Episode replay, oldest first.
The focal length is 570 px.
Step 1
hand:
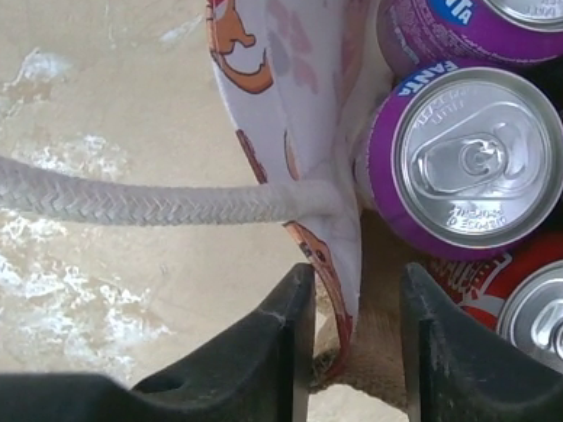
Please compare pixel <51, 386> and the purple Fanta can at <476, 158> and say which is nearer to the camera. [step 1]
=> Pixel <51, 386>
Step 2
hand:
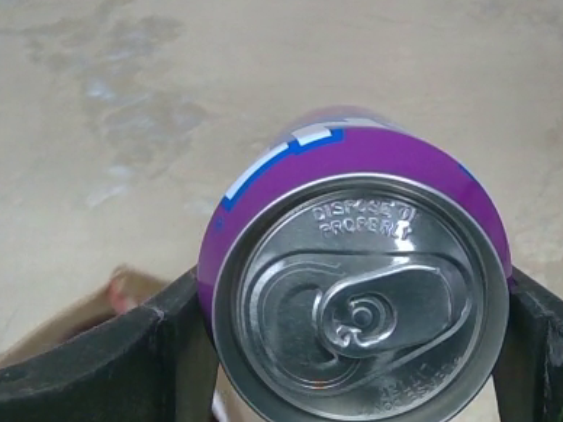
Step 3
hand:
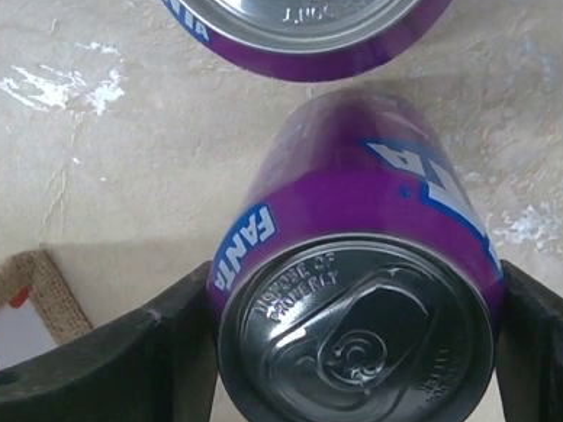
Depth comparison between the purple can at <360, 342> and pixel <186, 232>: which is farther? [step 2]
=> Pixel <186, 232>
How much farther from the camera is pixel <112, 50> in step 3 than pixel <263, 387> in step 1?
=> 0.144 m
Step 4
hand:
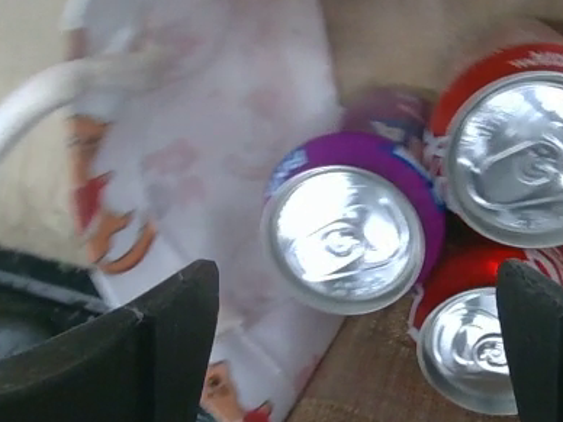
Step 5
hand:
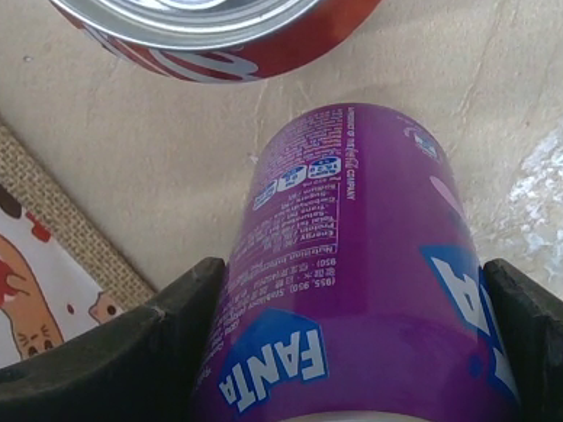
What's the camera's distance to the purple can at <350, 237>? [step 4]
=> 0.184 m
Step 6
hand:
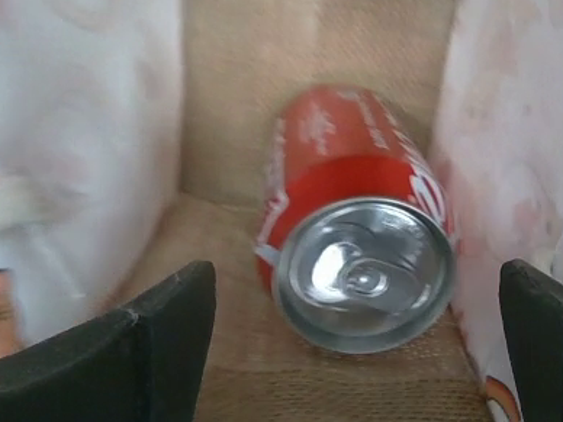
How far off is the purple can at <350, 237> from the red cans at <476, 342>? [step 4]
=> 0.058 m
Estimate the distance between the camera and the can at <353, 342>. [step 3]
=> 0.104 m
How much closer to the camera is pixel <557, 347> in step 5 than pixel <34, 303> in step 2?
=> 0.356 m
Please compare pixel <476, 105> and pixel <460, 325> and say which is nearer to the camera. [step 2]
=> Pixel <460, 325>
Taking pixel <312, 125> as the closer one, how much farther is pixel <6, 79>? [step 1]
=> 0.115 m
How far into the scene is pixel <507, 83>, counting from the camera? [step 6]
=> 0.177 m
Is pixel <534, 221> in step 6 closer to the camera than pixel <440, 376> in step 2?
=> No
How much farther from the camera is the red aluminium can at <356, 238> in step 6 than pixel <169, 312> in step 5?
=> 0.047 m
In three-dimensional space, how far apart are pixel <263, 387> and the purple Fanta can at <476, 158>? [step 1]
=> 0.116 m
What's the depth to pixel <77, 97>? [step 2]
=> 0.491 m
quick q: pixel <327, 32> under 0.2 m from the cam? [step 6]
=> No
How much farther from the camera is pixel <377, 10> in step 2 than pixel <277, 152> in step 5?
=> 0.340 m
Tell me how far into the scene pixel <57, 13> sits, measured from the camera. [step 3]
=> 0.216 m
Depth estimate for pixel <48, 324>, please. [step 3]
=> 0.244 m
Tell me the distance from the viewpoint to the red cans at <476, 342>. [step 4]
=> 0.188 m
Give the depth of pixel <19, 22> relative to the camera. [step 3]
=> 0.219 m
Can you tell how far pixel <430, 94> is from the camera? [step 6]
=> 0.256 m
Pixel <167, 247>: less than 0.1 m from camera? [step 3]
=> No
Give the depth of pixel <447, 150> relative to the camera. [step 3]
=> 0.210 m
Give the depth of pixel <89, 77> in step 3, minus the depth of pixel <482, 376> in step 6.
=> 0.062 m
